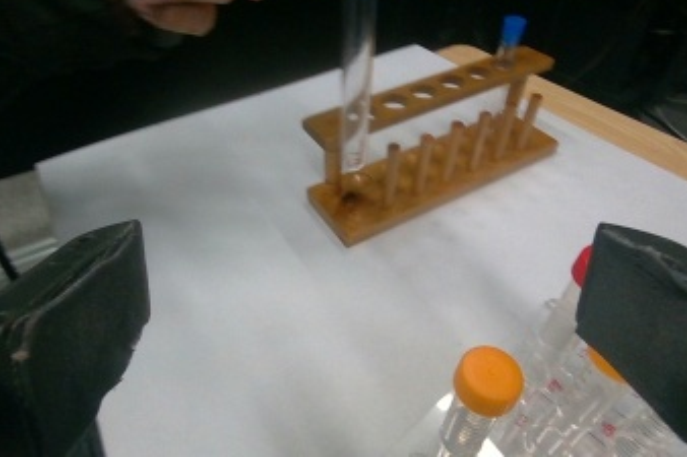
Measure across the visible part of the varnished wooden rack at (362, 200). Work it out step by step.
Physical size ~ 20.6 cm
Edge pixels: (310, 188), (535, 111)
Apparent size = sqrt((535 - 310)**2 + (188 - 111)**2) = 238 px
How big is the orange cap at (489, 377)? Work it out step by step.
Physical size ~ 2.2 cm
Edge pixels: (473, 411), (503, 351)
Apparent size = sqrt((503 - 473)**2 + (411 - 351)**2) = 67 px
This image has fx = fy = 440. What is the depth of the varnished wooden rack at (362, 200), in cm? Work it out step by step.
Distance = focal length * physical size / apparent size = 440 * 20.6 / 238 = 38.1 cm
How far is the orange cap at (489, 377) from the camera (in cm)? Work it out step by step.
Distance = focal length * physical size / apparent size = 440 * 2.2 / 67 = 14.4 cm
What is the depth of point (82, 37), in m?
0.25
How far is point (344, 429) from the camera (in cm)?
25.0
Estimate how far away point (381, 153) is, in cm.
44.1
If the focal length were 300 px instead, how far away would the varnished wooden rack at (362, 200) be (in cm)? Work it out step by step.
Distance = focal length * physical size / apparent size = 300 * 20.6 / 238 = 26.0 cm
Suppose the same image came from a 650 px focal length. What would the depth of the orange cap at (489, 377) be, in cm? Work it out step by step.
Distance = focal length * physical size / apparent size = 650 * 2.2 / 67 = 21.3 cm
